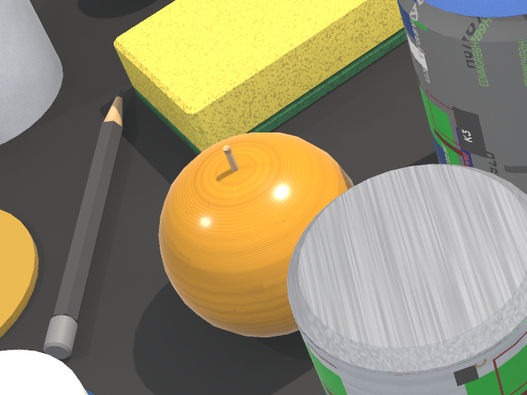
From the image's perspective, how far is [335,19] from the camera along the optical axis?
538mm

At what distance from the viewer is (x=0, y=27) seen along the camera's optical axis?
56.7 centimetres

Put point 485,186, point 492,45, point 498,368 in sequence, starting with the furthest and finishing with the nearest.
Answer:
point 492,45
point 485,186
point 498,368

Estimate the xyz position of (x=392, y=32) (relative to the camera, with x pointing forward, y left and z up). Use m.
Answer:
(0.559, -0.054, 0.070)

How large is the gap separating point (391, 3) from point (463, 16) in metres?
0.153

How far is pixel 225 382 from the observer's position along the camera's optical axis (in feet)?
1.536

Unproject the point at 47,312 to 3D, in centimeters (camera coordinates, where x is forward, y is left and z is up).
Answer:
(51.6, 8.4, -4.5)

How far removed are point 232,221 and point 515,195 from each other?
0.128 metres

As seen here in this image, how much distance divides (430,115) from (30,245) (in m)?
0.182

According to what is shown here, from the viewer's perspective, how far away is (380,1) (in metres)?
0.546

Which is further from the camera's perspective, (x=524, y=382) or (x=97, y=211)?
(x=97, y=211)

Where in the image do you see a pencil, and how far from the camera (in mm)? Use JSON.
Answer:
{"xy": [85, 236], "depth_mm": 524}

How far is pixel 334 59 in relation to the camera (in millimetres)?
549

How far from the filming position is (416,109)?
1.760 ft

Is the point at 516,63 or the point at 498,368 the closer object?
the point at 498,368

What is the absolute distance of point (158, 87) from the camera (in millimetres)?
541

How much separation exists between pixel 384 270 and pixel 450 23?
0.363 feet

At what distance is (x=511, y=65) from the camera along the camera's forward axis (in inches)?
15.76
